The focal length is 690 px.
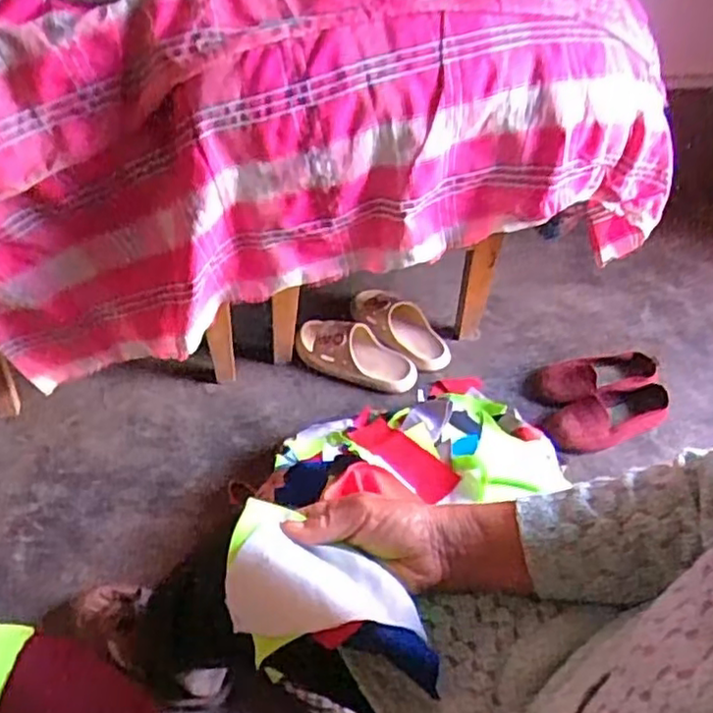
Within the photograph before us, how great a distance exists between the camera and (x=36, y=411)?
42.11 inches

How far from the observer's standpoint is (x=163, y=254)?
88.7 centimetres

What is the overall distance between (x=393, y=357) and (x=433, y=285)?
7.55 inches

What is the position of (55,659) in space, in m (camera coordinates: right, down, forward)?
(-0.200, 0.201, 0.456)

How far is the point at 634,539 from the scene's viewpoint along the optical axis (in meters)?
0.445

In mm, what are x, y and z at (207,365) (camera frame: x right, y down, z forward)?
(-254, 16, 1172)

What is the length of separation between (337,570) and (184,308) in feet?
1.935

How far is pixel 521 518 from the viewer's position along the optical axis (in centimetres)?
46.9

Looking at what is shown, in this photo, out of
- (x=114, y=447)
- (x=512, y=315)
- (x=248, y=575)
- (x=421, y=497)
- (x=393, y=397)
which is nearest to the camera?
(x=248, y=575)

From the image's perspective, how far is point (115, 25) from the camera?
2.461ft

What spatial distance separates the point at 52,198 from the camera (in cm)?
82.8

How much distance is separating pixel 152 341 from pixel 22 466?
0.909ft

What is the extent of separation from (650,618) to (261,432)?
0.804 meters

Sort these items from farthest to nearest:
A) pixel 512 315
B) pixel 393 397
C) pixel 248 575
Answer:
1. pixel 512 315
2. pixel 393 397
3. pixel 248 575

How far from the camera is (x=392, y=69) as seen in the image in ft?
2.502

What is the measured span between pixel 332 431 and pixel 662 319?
2.440 ft

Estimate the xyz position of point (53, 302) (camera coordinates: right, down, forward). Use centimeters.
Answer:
(-40.6, -7.2, 92.2)

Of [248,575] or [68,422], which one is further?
[68,422]

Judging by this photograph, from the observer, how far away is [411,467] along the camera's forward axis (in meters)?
0.924

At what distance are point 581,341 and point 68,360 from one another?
0.885 meters

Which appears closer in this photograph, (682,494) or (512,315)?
(682,494)

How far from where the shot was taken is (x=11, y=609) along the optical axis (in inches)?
34.68

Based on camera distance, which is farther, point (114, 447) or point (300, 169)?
point (114, 447)
